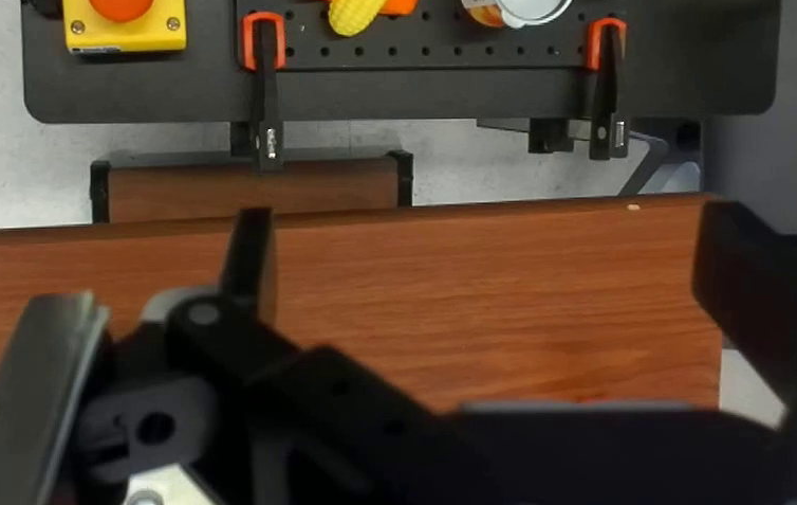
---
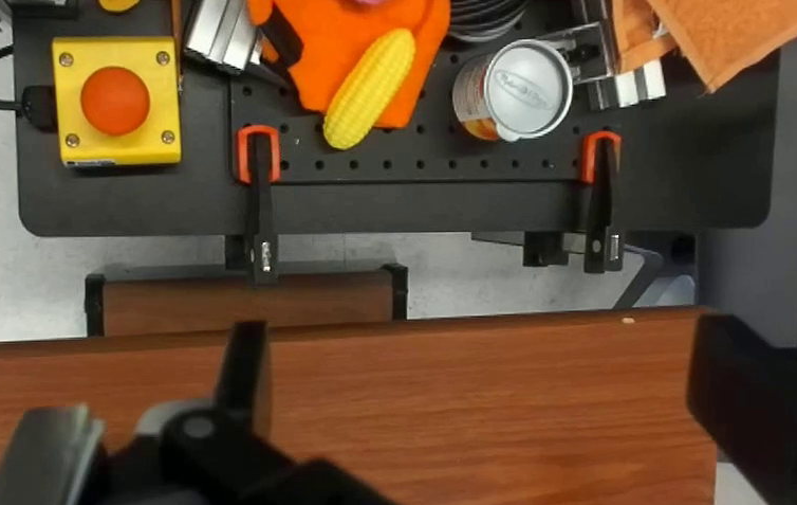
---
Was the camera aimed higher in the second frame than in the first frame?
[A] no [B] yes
[B]
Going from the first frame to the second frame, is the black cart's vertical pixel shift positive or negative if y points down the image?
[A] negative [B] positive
[B]
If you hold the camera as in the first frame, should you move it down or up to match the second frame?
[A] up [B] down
[A]
